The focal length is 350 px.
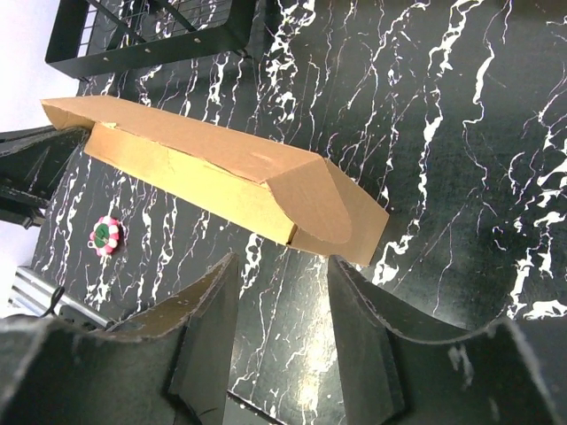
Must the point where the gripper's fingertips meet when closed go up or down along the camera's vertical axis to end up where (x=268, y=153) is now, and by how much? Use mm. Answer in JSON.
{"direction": "up", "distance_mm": 59}

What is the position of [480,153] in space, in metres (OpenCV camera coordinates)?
(0.189, -0.061, 0.335)

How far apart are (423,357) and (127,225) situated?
60.8 cm

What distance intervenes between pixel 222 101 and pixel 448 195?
1.122ft

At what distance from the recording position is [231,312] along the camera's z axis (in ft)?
0.407

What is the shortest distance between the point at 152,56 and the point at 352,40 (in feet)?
1.009

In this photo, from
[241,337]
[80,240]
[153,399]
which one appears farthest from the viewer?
[80,240]

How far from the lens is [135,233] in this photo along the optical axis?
1.863 ft

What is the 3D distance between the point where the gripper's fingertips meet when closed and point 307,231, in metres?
0.050

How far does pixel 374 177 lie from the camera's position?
0.384 metres

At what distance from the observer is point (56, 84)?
2.328 feet

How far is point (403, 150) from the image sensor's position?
0.373 m

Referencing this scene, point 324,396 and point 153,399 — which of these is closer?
point 153,399

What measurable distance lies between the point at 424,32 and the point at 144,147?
1.051ft

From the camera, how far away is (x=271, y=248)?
0.437m

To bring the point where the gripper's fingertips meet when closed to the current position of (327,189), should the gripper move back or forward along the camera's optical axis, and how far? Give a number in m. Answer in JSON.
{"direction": "forward", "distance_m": 0.067}

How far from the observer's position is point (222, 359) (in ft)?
0.360

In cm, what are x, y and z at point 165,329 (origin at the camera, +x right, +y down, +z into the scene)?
(-2.5, 2.3, 7.0)

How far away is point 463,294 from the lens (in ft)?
1.069

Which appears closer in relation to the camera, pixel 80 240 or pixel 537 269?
pixel 537 269

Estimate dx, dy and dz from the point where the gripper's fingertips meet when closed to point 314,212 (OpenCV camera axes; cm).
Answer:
(1.8, -2.2, 5.5)

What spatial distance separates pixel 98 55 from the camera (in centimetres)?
54.8

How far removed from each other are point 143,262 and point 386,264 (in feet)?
1.254

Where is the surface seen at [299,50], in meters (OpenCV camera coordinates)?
(0.016, -0.221, 0.459)

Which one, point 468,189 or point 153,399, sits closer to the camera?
point 153,399

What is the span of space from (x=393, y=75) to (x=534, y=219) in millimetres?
208

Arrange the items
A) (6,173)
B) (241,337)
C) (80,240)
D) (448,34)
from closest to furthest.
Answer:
1. (6,173)
2. (448,34)
3. (241,337)
4. (80,240)
